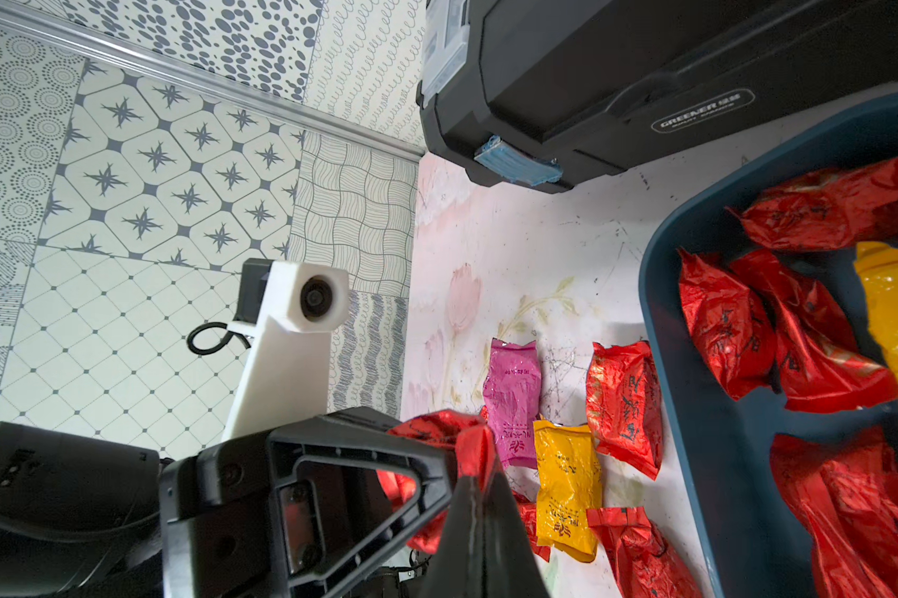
Prompt: What is the forward (approach-axis) distance from the jaw tips to the red tea bag at pixel x=621, y=384, in mm? Use a full sentence.
Response: The approach-axis offset between the TCP and the red tea bag at pixel x=621, y=384 is 169mm.

Prompt: Would moving the gripper 300mm in its pointing direction leave it still before the yellow tea bag at pixel x=565, y=448?
Response: no

Prompt: Which way should I jog the tool to line it up with the red tea bag at pixel x=621, y=384, left or right? Use a full sentence.
Response: Measured against the claw, the red tea bag at pixel x=621, y=384 lies right.

Prompt: Give the lateral move that would center the gripper on the yellow tea bag at pixel x=565, y=448. Use mm. Use a full sentence.
Response: Seen from the wrist camera, the yellow tea bag at pixel x=565, y=448 is offset from the fingertips by 78mm right.

